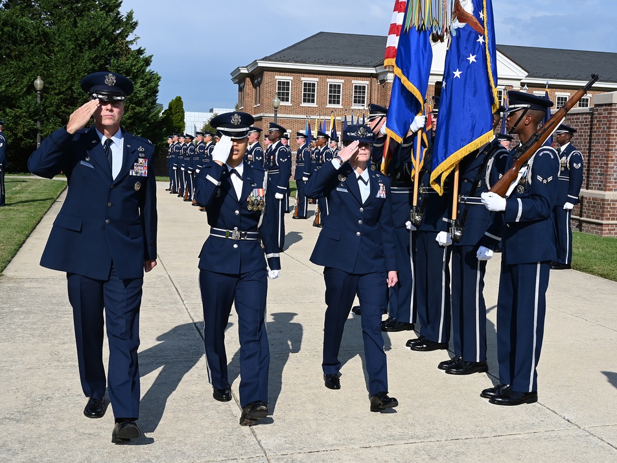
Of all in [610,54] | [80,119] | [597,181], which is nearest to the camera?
[80,119]

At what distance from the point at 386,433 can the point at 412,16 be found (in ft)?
15.0

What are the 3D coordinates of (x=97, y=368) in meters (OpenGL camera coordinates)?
(-1.37, -0.89, -4.59)

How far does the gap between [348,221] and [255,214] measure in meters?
0.78

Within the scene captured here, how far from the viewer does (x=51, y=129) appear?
37276 mm

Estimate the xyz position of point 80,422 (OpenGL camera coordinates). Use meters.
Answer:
(-1.46, -1.22, -4.51)

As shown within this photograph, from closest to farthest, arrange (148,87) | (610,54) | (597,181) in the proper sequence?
(597,181) → (148,87) → (610,54)

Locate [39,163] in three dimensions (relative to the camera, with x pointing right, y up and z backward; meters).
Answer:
(-1.58, 0.40, -4.15)

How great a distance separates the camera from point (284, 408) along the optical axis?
4.89 meters

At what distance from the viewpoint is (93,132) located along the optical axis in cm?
442

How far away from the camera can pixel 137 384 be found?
4382 millimetres

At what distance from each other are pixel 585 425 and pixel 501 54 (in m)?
42.3

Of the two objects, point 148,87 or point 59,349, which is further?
point 148,87

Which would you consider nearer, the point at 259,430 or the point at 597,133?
the point at 259,430

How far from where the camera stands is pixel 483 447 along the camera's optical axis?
427 centimetres

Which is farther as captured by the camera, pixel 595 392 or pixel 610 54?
pixel 610 54

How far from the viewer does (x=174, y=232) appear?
15120 millimetres

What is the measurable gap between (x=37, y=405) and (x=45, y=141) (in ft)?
6.04

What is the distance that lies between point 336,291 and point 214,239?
1045 mm

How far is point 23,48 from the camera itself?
39385 mm

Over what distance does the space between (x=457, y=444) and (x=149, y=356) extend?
9.41 ft

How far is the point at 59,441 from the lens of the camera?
4.19m

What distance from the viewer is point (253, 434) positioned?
173 inches
